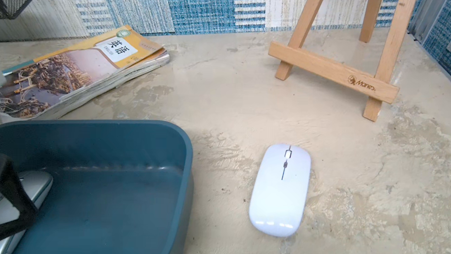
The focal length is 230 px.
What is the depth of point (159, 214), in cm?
25.7
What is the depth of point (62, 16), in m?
0.508
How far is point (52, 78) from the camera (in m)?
0.401
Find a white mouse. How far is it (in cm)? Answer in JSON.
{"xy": [277, 203], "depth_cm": 23.9}
